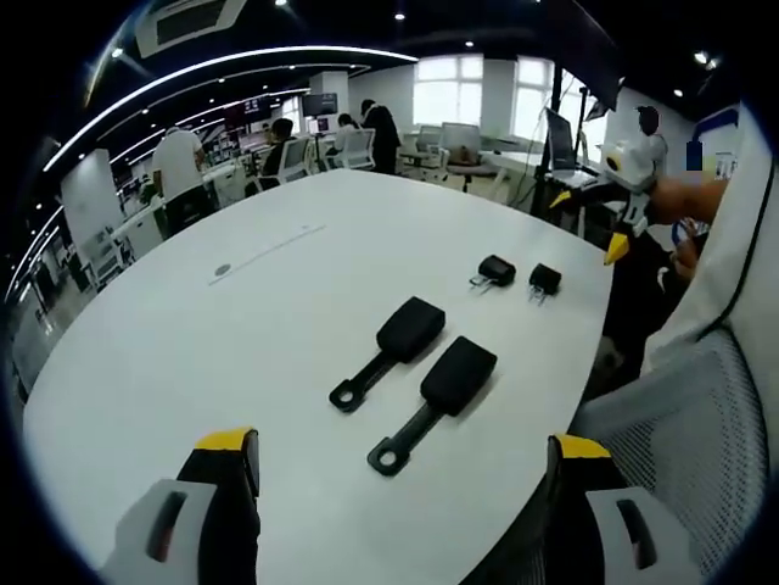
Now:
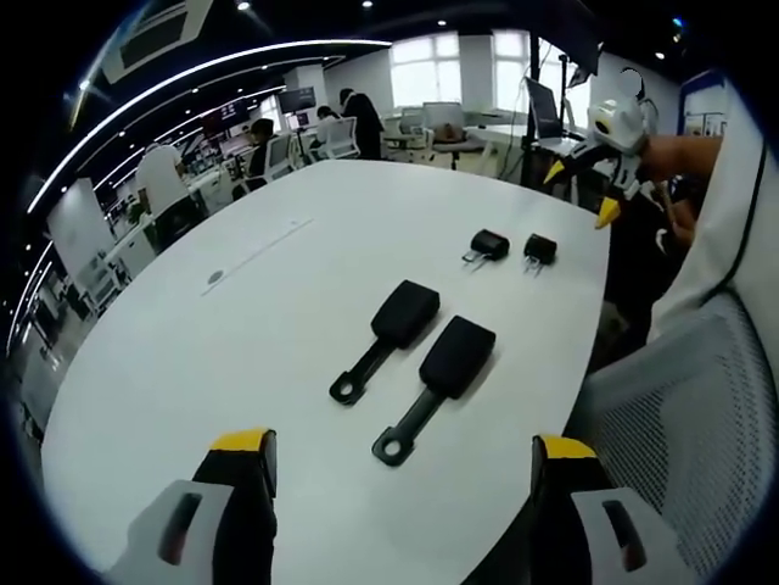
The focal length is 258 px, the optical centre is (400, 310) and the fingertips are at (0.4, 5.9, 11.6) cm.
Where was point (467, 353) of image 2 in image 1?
[468, 372]
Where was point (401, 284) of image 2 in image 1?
[408, 300]
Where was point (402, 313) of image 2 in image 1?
[407, 328]
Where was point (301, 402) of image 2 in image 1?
[299, 406]
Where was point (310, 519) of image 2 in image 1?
[298, 520]
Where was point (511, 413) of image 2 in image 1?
[506, 434]
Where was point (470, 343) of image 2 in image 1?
[472, 363]
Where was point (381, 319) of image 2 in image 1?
[387, 333]
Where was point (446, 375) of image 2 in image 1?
[445, 392]
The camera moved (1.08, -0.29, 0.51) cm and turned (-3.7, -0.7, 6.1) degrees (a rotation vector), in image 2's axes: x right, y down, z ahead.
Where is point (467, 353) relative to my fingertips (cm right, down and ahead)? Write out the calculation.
Same point in image 1: (468, 372)
Lens distortion: small
Corrected for the turn = (468, 372) rotated by (3.7, 0.7, -6.1) degrees = (476, 347)
Shift in x = 476 - 467 = 9 px, too small to triangulate
Depth by eye ≈ 22.5 cm
Right of the camera ≈ 6.0 cm
Down from the camera ≈ 3.9 cm
Offset = (right, down, depth) - fingertips = (6.0, 3.9, 22.5) - (0.4, 5.9, 11.6) = (5.6, -2.0, 10.9) cm
Between the fingers? no
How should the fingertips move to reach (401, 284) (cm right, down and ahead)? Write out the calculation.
Same point in image 1: (408, 300)
Lens distortion: small
Corrected for the turn = (408, 300) rotated by (3.7, 0.7, -6.1) degrees = (409, 282)
Shift in x = 409 - 401 = 8 px, too small to triangulate
Depth by eye ≈ 28.6 cm
Right of the camera = (x - centre x) * depth / focal length = (401 - 400) * 28.6 / 258 = 0.1 cm
Down from the camera = (y - centre y) * depth / focal length = (284 - 310) * 28.6 / 258 = -2.9 cm
Offset = (right, down, depth) - fingertips = (0.1, -2.9, 28.6) - (0.4, 5.9, 11.6) = (-0.3, -8.8, 17.0) cm
Between the fingers? no
